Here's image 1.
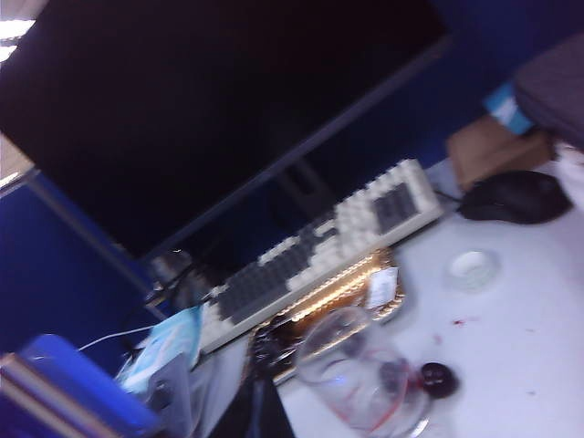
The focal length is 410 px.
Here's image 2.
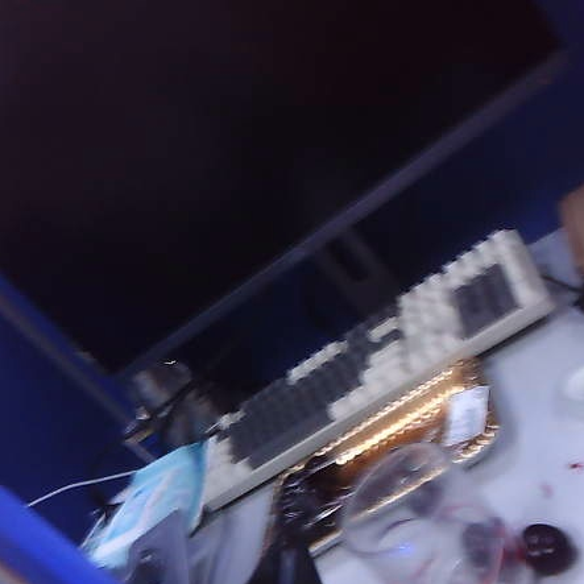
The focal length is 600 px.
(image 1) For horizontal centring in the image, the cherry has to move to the left.
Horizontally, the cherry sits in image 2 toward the right.
